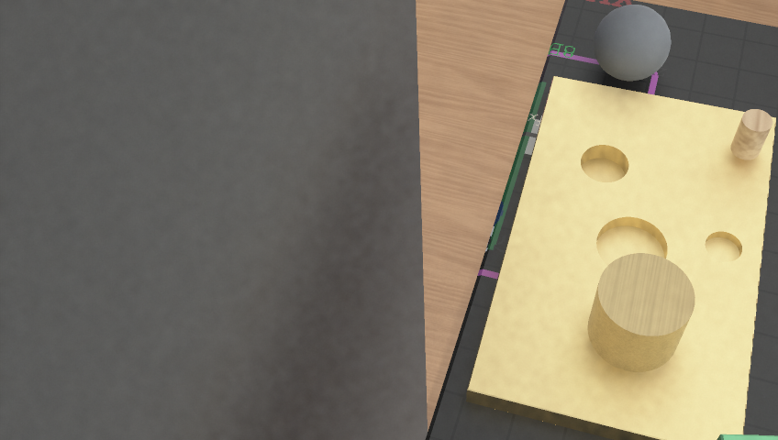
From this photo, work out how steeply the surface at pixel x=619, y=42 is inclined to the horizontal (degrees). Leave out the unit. 51
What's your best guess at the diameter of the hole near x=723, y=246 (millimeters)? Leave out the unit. 18
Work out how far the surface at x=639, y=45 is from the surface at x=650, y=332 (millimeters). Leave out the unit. 185
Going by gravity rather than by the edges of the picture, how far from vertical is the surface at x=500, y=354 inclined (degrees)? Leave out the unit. 90
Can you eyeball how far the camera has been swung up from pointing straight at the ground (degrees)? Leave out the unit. 34
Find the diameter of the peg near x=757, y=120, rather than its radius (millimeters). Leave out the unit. 15
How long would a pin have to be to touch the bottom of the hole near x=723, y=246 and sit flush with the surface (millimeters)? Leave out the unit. 5
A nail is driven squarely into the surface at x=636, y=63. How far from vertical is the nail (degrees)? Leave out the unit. 77
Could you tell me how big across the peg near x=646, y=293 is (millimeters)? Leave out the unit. 42
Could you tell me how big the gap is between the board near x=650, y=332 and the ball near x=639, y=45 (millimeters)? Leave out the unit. 8
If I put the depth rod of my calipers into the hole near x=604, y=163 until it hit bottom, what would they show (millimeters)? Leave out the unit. 12
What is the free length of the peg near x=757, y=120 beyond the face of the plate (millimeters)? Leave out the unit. 24
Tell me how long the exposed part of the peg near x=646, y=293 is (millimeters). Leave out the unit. 36
